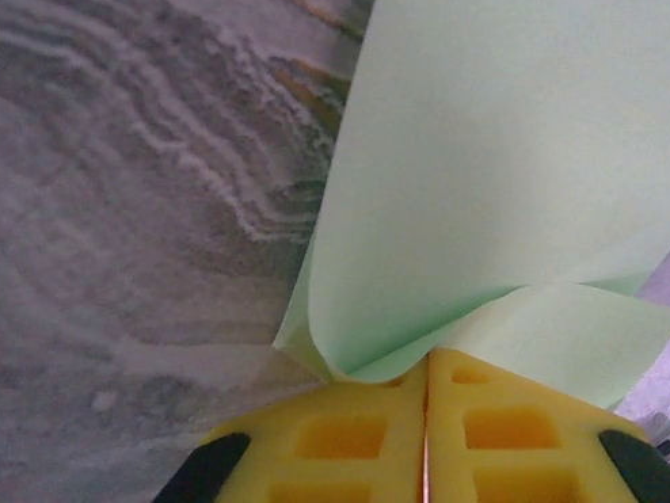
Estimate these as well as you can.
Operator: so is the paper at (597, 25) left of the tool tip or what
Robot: no
